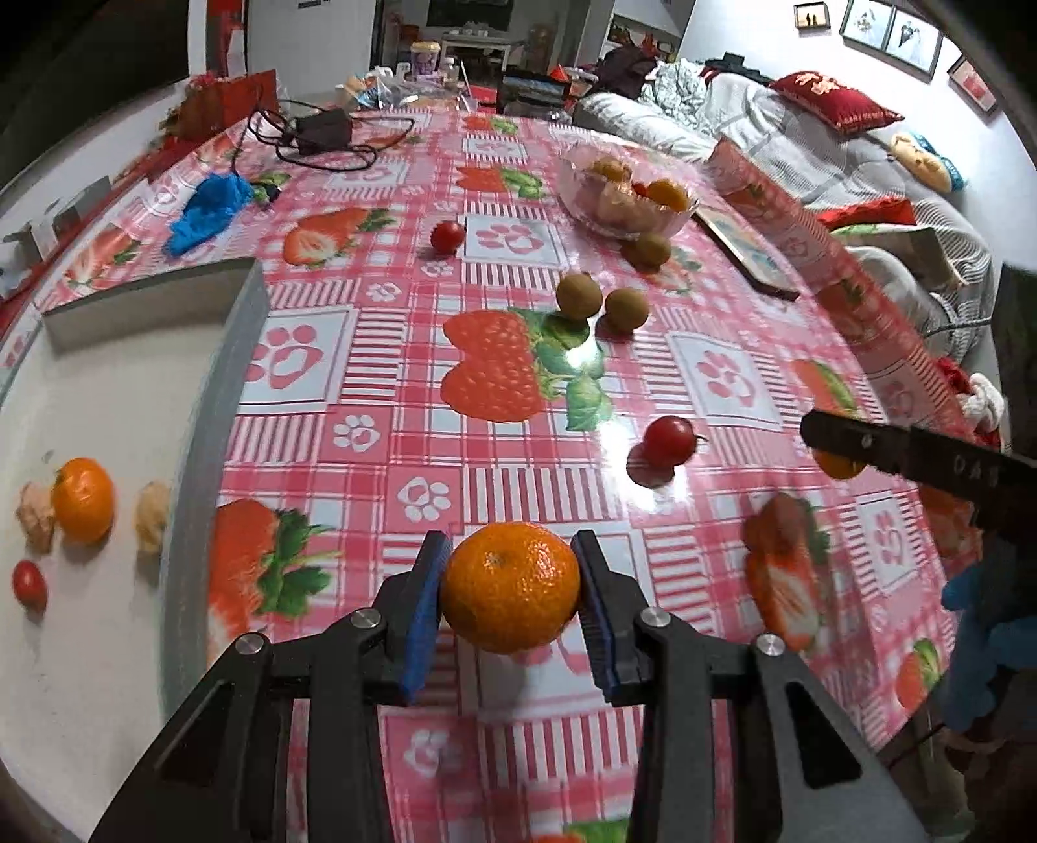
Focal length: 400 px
I need the width of the mandarin. [centimetres] Just the number.
=> 3.5
Let me check the distance from the mandarin at pixel column 509, row 587 to the tray at pixel column 214, row 415. [centimetres] Just the number.
=> 12.8
